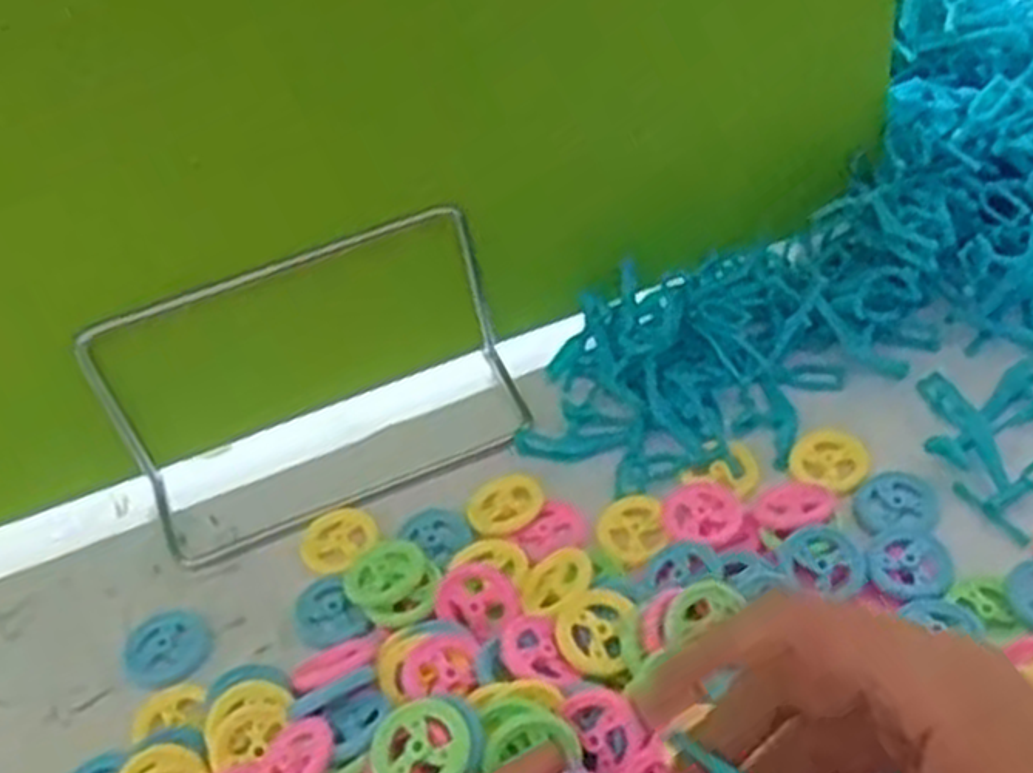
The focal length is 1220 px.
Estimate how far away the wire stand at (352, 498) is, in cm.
46.0
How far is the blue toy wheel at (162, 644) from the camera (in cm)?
43.7
